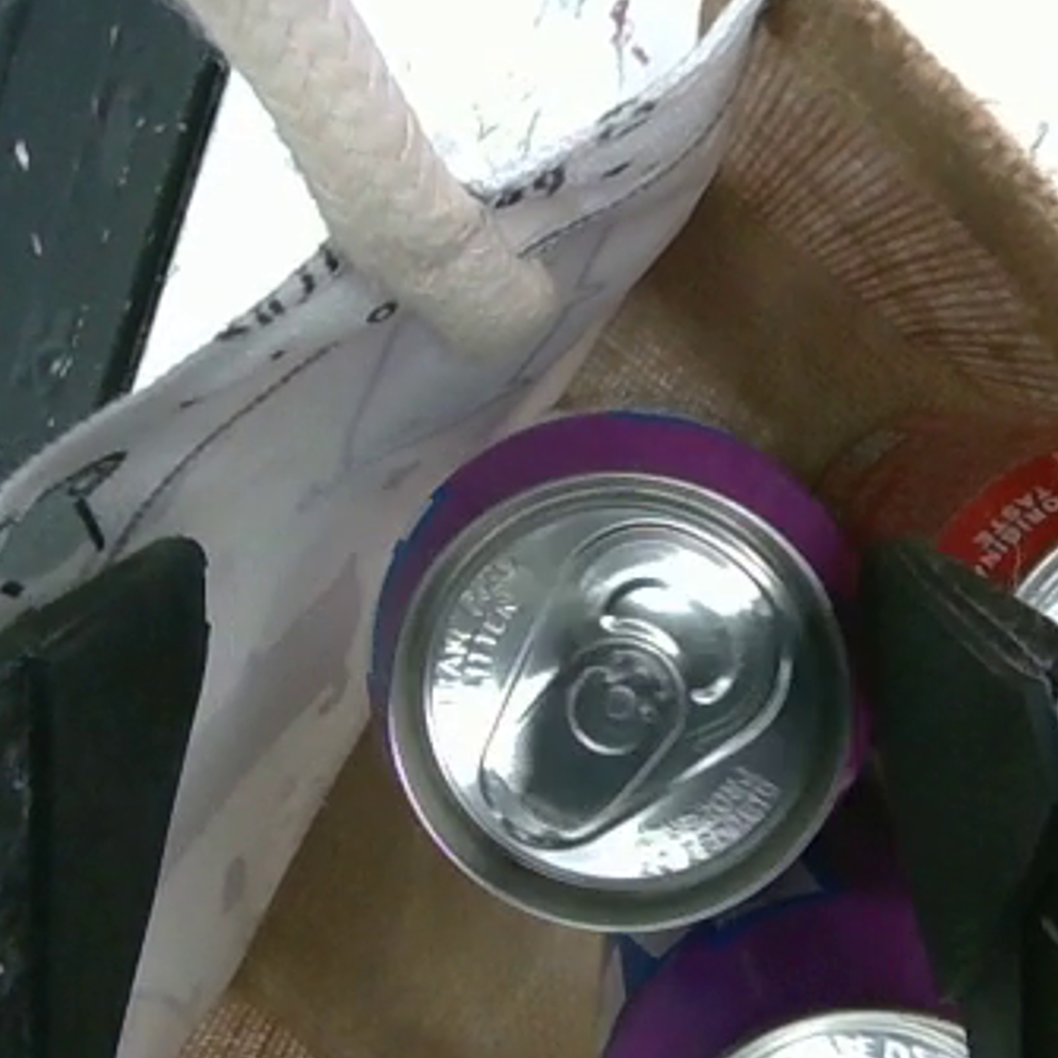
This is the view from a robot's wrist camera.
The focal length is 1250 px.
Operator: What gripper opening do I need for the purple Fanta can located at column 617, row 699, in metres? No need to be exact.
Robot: Just about 0.06 m.
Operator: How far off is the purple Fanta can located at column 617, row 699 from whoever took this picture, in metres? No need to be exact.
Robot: The depth is 0.14 m.
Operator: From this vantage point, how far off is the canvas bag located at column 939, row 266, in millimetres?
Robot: It's about 152 mm away.
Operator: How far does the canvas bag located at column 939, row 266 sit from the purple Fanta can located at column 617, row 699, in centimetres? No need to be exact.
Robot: Straight line: 6 cm.
